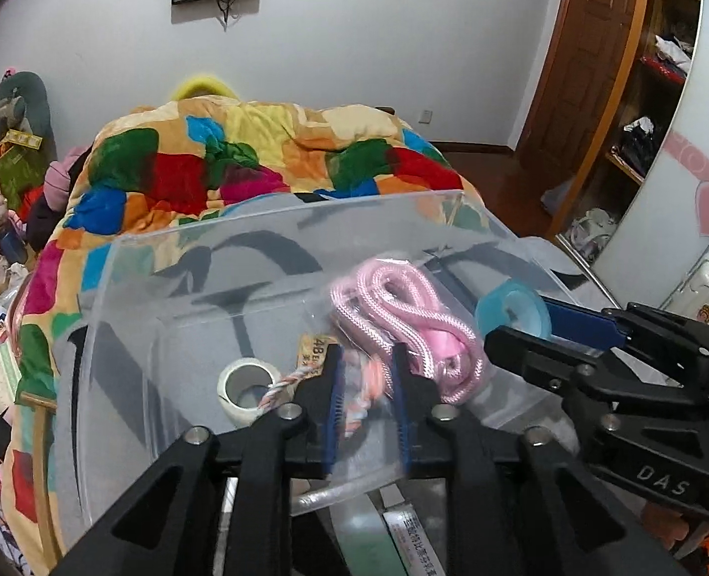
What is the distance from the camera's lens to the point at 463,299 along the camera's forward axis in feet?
0.78

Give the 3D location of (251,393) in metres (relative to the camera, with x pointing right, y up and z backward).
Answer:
(-0.059, -0.061, -0.162)

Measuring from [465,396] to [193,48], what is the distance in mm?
1623

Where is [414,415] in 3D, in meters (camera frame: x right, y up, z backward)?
(0.016, -0.036, -0.079)

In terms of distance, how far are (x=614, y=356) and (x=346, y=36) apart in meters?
1.69

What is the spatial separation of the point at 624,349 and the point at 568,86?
2254 millimetres

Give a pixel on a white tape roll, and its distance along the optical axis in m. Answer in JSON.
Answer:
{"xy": [247, 388], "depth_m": 0.162}

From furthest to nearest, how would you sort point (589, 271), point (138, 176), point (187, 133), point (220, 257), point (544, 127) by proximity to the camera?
point (544, 127)
point (589, 271)
point (187, 133)
point (138, 176)
point (220, 257)

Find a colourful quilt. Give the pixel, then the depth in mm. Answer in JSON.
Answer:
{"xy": [249, 158], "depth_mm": 613}

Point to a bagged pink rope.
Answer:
[403, 313]

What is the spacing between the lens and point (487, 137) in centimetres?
201.2

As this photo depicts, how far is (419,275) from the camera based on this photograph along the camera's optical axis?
221 mm

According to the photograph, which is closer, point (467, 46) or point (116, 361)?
point (116, 361)

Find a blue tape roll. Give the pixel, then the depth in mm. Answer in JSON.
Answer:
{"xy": [513, 311], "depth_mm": 130}

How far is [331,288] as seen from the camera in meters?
0.20

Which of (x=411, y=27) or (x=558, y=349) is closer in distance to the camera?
(x=558, y=349)

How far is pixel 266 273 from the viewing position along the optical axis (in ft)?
0.67

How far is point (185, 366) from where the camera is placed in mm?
177

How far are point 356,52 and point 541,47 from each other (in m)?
1.44

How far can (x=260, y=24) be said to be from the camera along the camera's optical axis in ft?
3.21

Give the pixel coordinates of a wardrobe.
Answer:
[668, 79]

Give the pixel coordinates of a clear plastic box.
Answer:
(134, 313)

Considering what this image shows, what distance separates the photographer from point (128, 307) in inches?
5.67
